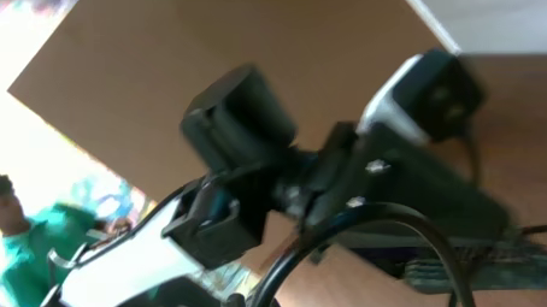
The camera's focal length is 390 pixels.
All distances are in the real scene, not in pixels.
Point [431, 283] is how far from point [384, 265]? Answer: 2.7 centimetres
Does the gap between the lens and point [117, 217] exceed 200 centimetres? Answer: yes
What's the camera depth reading for point [181, 194]? Answer: 35.4 centimetres
Point [325, 42] is how far from point [117, 217]? Answer: 199.1 centimetres
Depth estimate for point [325, 42], please. Answer: 98.1 centimetres
Find the depth of point [431, 283]. Answer: 22.3 centimetres
Give me the range from the camera to point [384, 265]. Answer: 23.3 centimetres
Point [296, 77] is how far from the camera? Answer: 98.7 centimetres
